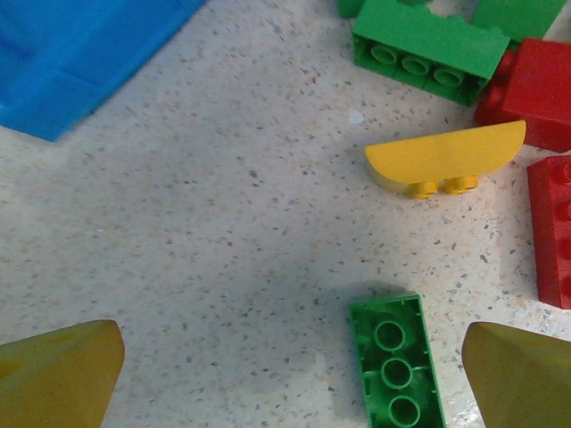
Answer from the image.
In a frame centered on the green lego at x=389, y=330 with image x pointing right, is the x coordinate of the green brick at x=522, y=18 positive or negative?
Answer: positive
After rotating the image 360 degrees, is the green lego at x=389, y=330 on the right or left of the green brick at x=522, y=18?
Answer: left
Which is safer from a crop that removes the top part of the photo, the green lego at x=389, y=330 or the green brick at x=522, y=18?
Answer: the green lego
